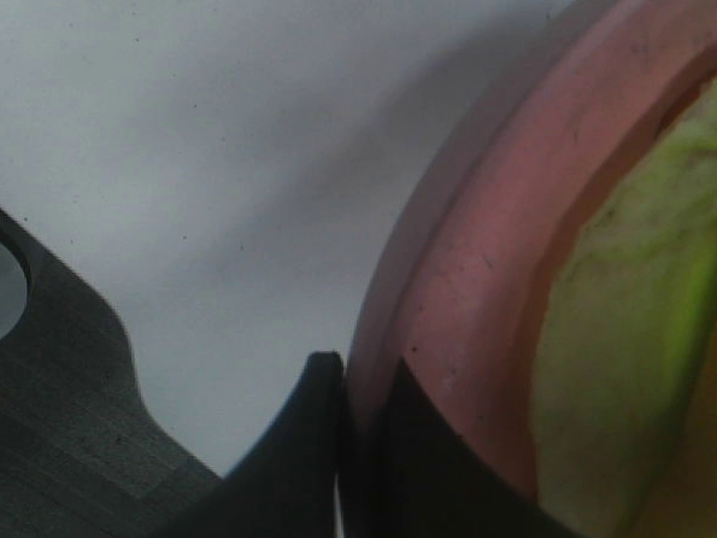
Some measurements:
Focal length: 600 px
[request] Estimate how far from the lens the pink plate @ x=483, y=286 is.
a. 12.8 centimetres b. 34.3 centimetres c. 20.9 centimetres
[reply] a.
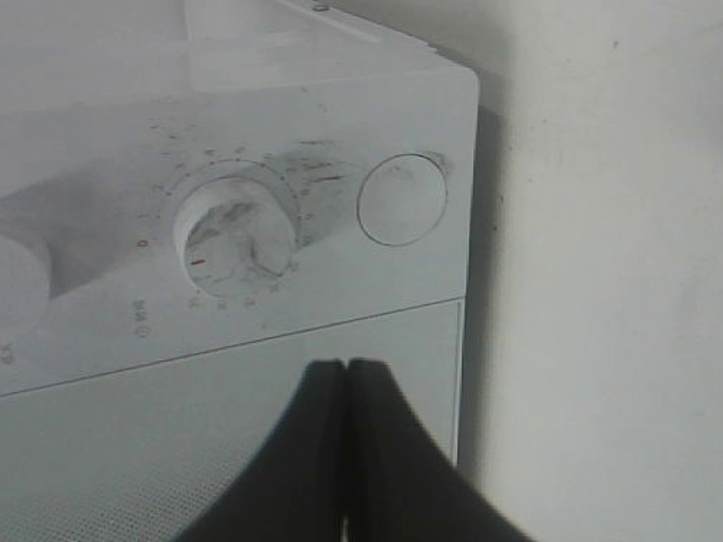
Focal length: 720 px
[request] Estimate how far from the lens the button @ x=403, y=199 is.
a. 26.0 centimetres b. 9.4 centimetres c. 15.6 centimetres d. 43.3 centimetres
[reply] a.
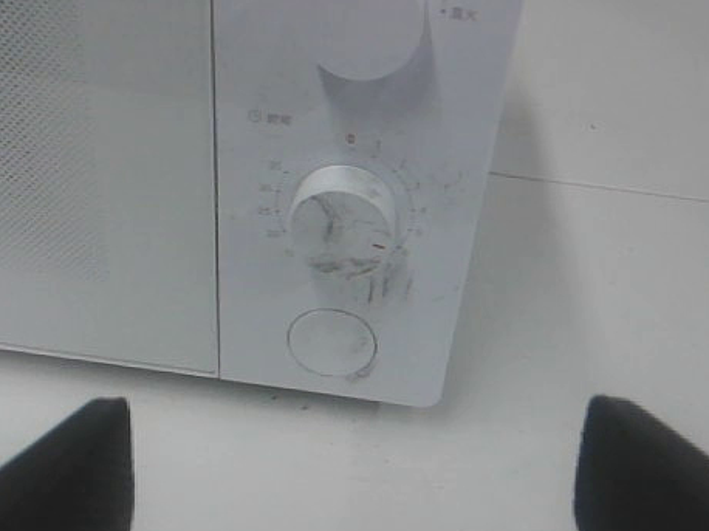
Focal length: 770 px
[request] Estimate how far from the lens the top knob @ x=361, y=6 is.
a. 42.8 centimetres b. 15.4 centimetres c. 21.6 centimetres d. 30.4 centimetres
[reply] c.
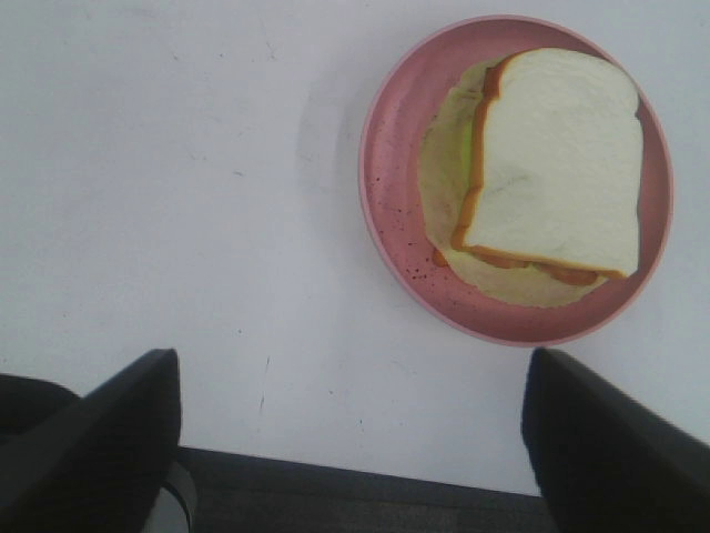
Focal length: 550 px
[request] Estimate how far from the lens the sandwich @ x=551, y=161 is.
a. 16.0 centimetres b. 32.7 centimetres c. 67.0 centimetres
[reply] b.
